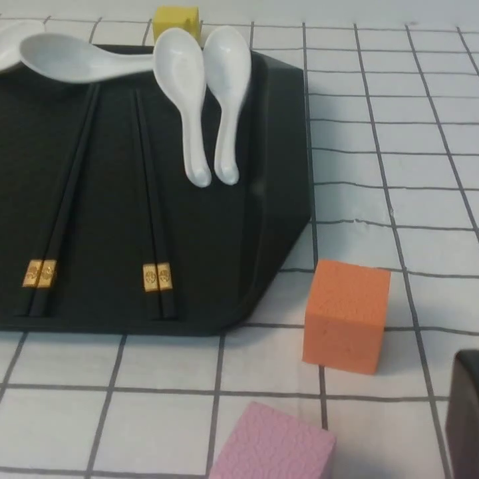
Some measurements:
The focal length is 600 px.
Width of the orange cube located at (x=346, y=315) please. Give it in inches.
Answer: 1.3
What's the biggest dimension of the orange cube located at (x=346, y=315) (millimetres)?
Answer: 46
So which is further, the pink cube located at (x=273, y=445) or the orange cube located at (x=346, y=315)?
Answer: orange cube
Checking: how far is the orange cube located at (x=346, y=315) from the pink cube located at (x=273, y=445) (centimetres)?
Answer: 6.4
